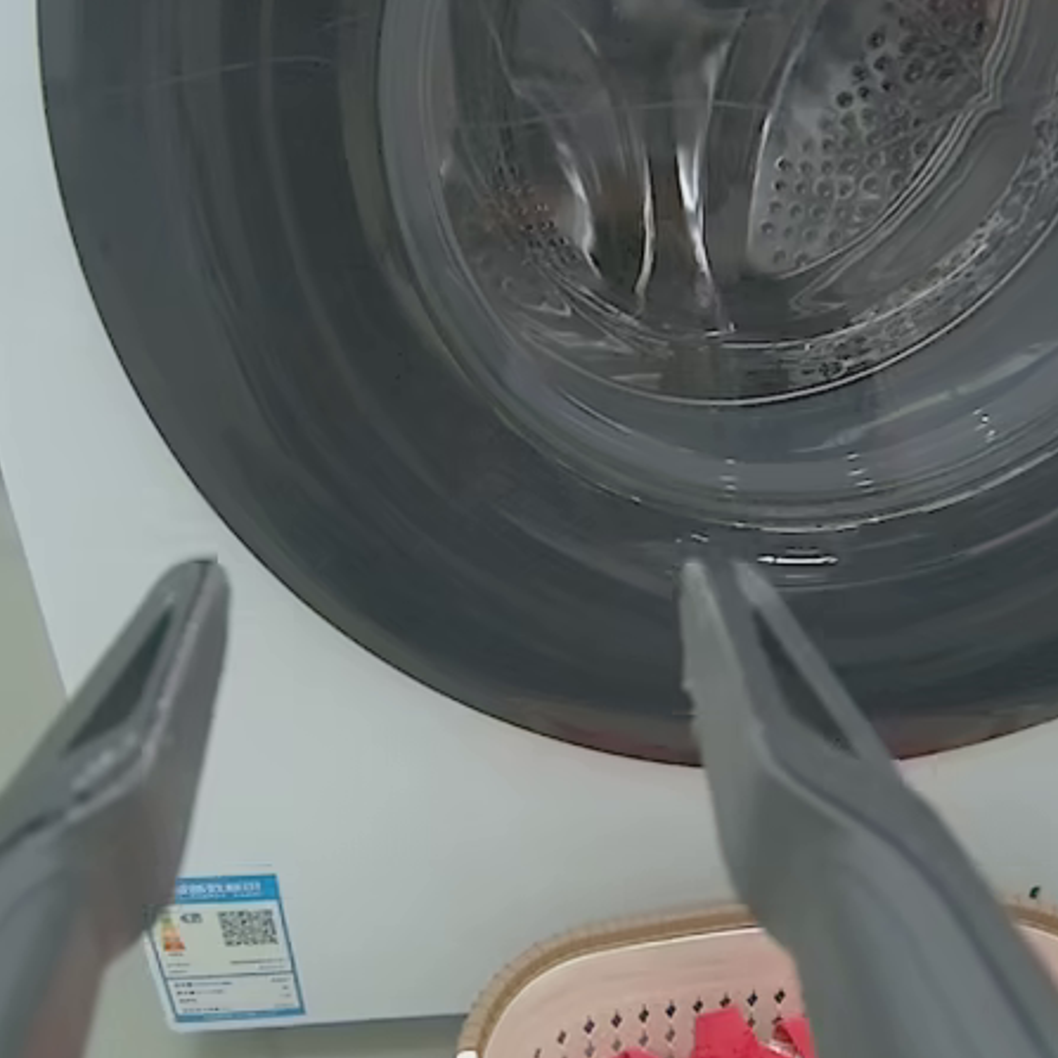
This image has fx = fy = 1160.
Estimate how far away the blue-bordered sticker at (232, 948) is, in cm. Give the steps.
True span ≈ 6.8 cm
Edges: (153, 960), (289, 940)
Span in pixels = √((289 - 153)² + (960 - 940)²) = 137 px
Depth = focal length × true span / span in pixels = 1160 × 6.8 / 137 = 57.6 cm
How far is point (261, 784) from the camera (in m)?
0.51
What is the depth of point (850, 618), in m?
0.44
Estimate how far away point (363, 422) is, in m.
0.40
